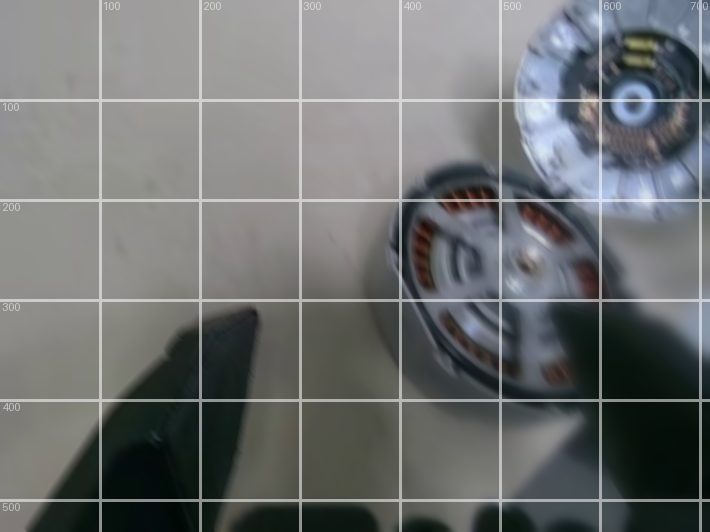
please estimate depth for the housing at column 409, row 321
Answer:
12.4 centimeters.
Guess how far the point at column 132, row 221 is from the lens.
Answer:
12.9 centimeters.
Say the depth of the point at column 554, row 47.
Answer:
15.8 centimeters.
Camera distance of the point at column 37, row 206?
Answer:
12.2 centimeters.
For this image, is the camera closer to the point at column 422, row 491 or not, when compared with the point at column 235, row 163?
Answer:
Yes.
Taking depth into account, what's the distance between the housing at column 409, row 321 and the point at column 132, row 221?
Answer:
8.7 centimeters.
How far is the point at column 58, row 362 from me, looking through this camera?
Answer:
10.8 centimeters.
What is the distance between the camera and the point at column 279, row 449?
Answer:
11.5 centimeters.
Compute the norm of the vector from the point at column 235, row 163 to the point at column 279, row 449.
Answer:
9.4 centimeters.
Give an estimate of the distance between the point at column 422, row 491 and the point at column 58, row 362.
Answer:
10.3 centimeters.
